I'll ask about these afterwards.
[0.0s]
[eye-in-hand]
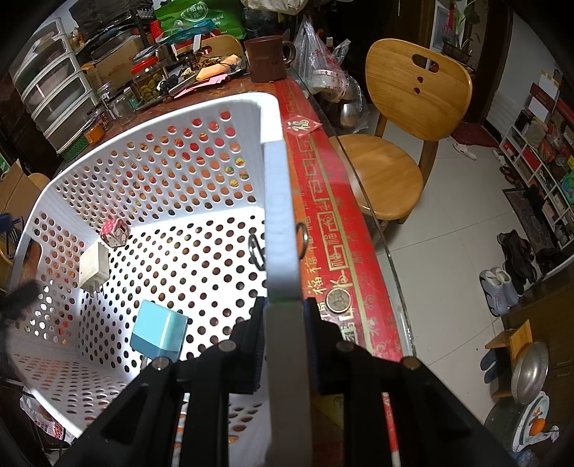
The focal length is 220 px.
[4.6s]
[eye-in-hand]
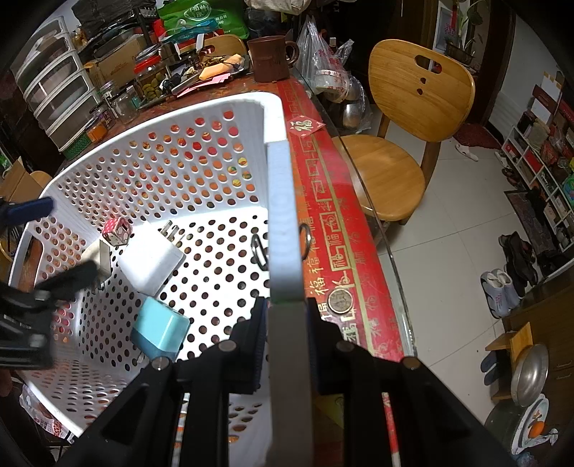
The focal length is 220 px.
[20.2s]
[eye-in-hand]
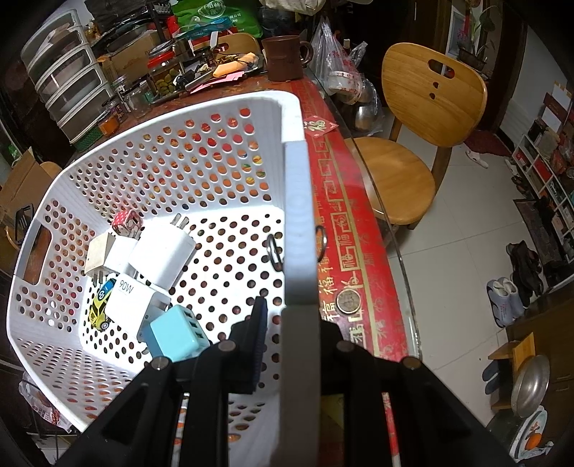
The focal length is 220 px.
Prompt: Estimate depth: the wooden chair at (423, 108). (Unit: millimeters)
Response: ~615 millimetres

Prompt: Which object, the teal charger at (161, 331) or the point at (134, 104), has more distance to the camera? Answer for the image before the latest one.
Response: The point at (134, 104)

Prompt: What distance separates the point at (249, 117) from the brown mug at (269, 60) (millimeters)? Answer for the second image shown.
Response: ~422 millimetres

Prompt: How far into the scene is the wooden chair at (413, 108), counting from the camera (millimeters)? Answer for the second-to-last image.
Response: ~636 millimetres

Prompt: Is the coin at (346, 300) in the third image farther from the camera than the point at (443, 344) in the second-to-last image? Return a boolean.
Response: False

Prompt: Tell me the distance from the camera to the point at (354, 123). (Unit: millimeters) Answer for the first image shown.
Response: ~881 millimetres

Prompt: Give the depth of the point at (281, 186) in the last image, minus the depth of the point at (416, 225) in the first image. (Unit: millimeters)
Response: -836 millimetres

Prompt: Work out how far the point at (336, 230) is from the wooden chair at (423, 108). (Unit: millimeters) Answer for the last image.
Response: ~819 millimetres

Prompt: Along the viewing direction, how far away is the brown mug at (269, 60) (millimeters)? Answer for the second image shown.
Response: ~402 millimetres

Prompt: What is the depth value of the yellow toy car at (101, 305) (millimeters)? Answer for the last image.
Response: ~186 millimetres

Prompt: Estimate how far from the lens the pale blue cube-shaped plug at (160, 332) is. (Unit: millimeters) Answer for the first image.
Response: ~164 millimetres

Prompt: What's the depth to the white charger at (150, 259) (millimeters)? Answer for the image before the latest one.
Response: ~202 millimetres

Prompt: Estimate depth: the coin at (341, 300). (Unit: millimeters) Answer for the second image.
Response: ~185 millimetres

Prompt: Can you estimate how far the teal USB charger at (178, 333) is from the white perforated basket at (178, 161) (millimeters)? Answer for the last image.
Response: ~154 millimetres

